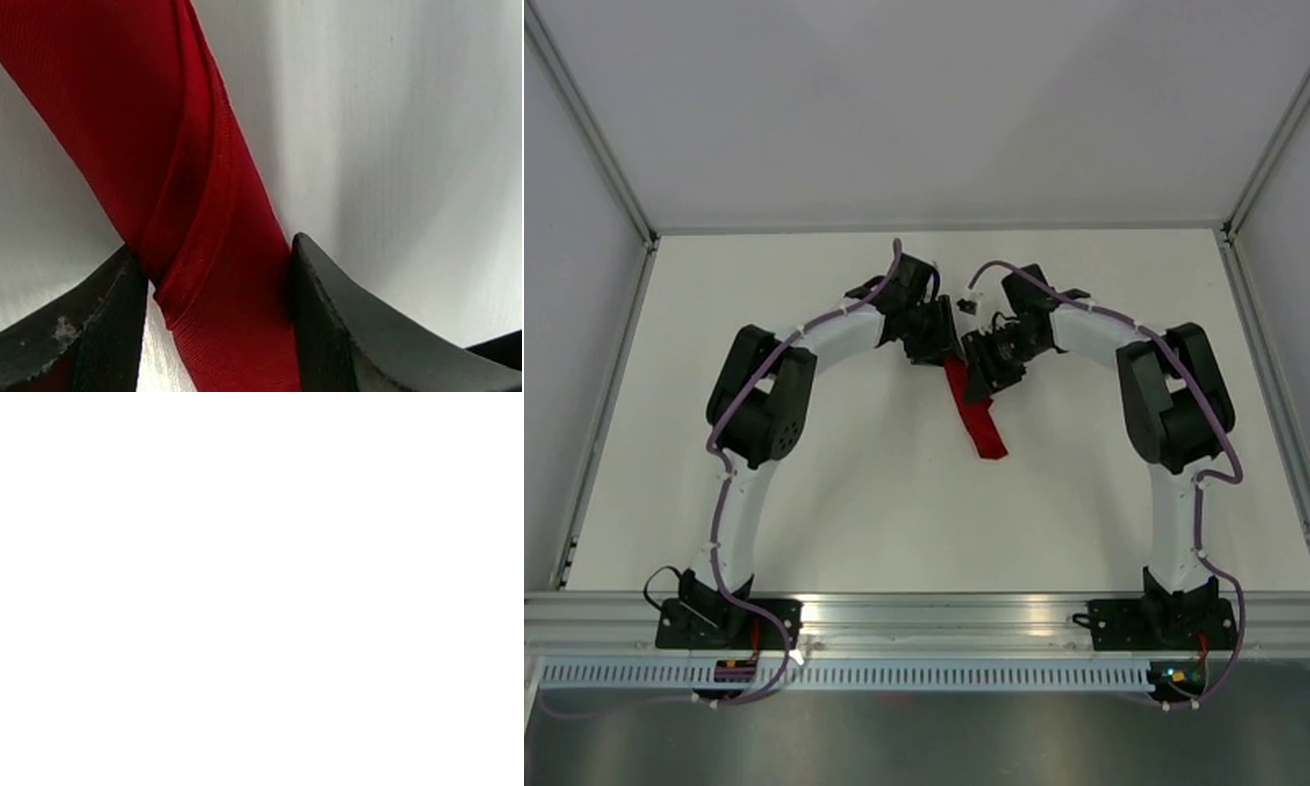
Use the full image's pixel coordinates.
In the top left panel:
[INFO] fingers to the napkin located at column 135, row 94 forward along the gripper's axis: 0.3in
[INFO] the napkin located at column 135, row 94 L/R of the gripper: left
